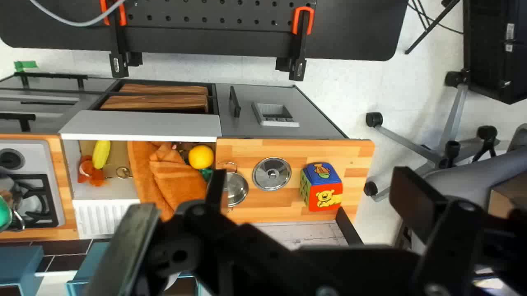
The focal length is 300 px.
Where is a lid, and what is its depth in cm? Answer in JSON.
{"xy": [271, 173], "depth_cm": 72.0}
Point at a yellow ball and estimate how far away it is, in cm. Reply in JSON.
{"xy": [202, 153], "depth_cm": 70.9}
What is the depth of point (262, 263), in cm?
8.0
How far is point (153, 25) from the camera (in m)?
0.430
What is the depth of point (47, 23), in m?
0.410
